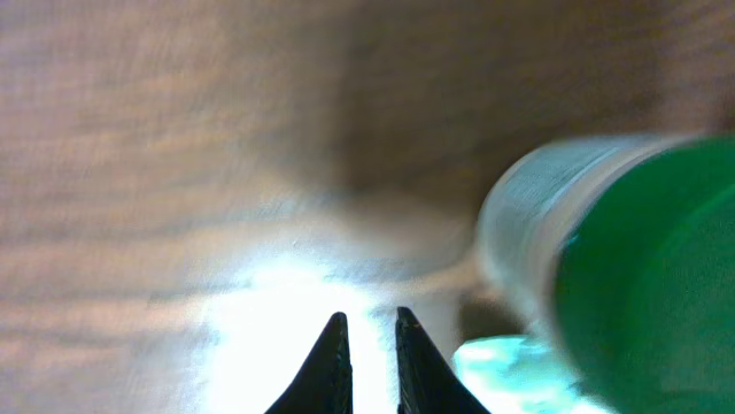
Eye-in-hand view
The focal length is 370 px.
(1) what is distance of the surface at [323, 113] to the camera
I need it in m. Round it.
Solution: 0.14
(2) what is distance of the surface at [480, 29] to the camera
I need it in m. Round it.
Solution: 0.13
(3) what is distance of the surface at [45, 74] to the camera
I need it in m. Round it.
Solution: 0.14
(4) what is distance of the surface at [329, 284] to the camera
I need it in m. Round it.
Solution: 0.15
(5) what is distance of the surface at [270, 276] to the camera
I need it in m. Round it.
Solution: 0.15
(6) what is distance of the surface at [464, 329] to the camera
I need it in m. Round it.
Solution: 0.15
